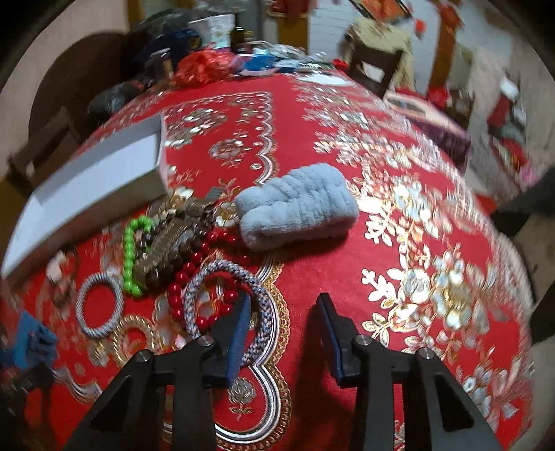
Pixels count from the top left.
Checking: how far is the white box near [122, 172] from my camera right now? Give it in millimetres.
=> Approximately 227 mm.
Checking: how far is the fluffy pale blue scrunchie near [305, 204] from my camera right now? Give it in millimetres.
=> Approximately 135 mm.
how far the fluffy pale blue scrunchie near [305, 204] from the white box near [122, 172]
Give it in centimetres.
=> Around 26 cm.
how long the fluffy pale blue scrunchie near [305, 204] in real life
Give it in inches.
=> About 3 in, I think.
